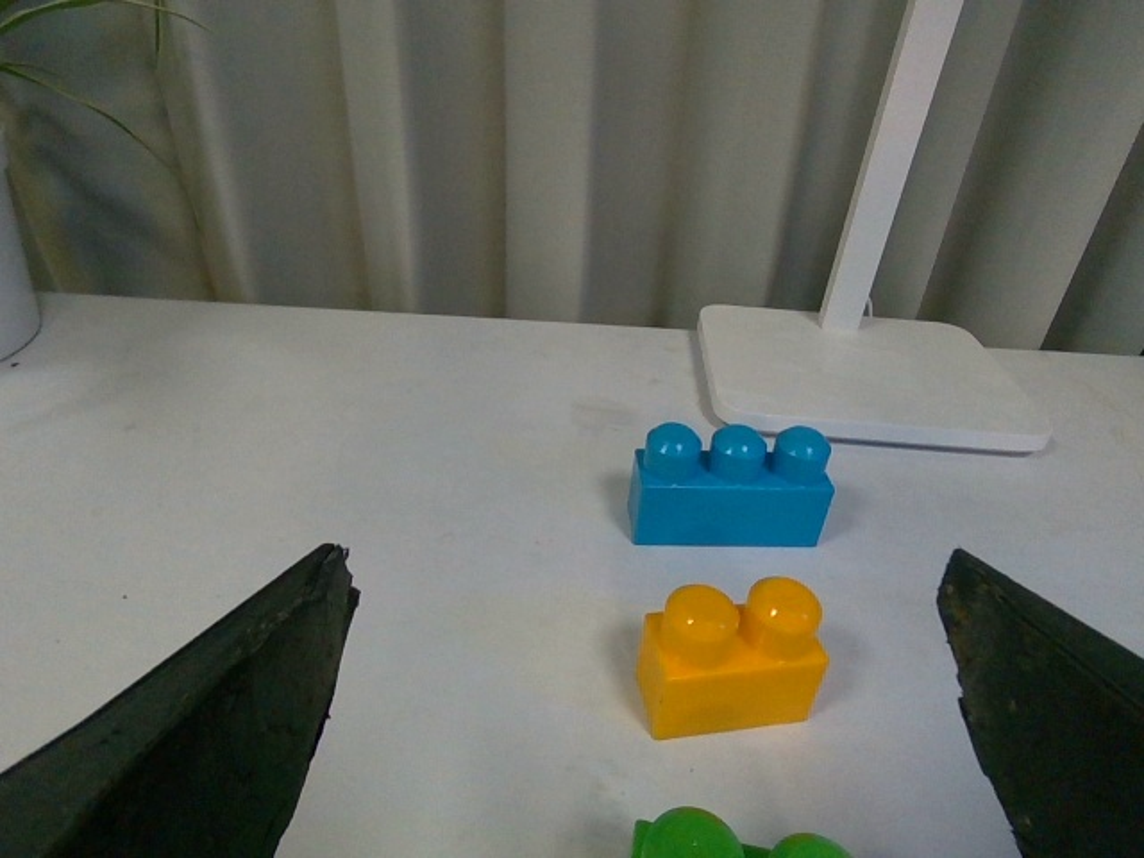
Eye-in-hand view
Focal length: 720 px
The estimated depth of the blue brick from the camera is fourteen inches.
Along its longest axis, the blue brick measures four inches.
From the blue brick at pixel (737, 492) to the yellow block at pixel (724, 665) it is four inches.
